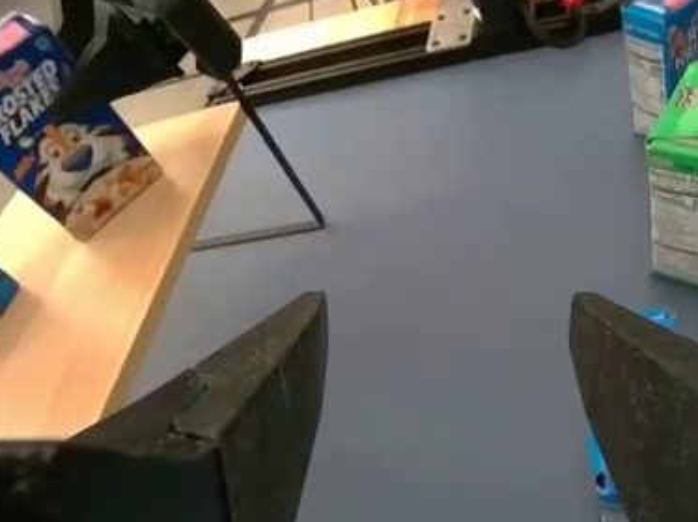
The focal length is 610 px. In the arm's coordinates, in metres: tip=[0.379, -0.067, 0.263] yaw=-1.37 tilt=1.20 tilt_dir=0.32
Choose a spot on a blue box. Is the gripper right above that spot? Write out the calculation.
Blue box: at (77, 161)
Spot straight below the gripper: below the image
Error right in the image ≈ -0.240 m
Error up in the image ≈ 0.230 m
Image right, in the arm's axes = (cos(yaw), sin(yaw)) = (cos(-1.37), sin(-1.37)) = (0.199, -0.980)
Image up, in the arm's axes = (-sin(yaw), cos(yaw)) = (0.980, 0.199)
Move = error right × image right + error up × image up = -0.240 × (0.199, -0.980) + 0.230 × (0.980, 0.199) = (0.178, 0.281) m
New position = tip + move = (0.379, -0.067) + (0.178, 0.281) = (0.557, 0.214) m
Distance to move = √(0.178² + 0.281²) = 0.333 m
Lined up (within 0.02 m)? 0.333 ≥ 0.02, so no
